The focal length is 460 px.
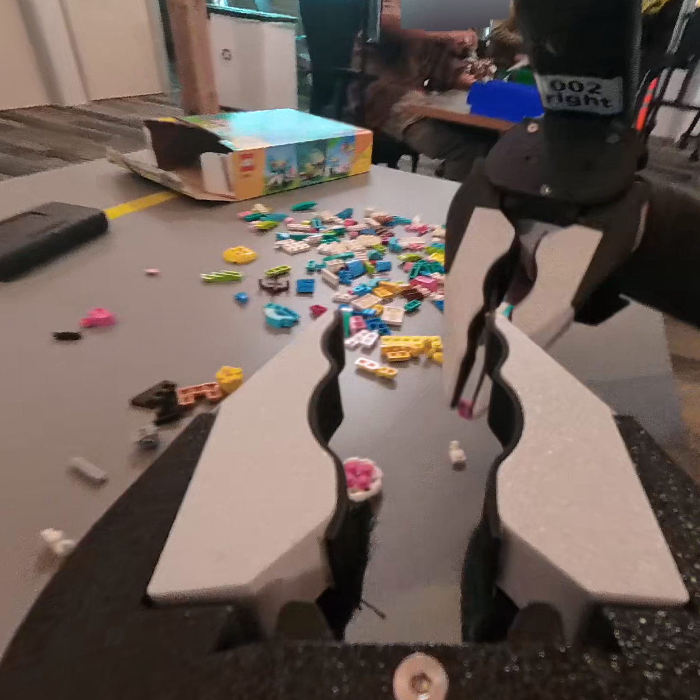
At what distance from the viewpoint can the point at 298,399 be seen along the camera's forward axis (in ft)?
0.325

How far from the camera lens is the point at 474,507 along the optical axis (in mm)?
243

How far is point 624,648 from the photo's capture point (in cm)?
5.1

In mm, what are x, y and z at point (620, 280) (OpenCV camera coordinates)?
(185, -47, 287)

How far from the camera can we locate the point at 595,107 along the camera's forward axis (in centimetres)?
21.0

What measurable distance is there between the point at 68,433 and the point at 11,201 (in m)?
0.403

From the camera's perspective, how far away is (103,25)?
14.144 ft

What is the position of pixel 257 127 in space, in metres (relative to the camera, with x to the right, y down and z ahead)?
(-0.118, -0.316, 0.695)

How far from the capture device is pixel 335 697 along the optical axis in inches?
1.89

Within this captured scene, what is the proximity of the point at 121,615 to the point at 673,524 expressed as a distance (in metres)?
0.079

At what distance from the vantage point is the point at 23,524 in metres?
0.240

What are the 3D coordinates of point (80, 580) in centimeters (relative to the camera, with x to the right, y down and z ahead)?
(-3.5, 3.2, 6.9)

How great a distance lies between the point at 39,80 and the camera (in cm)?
403.5

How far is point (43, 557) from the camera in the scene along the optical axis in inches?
8.93

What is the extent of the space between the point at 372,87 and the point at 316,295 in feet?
6.235

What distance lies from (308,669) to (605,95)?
24.4 cm
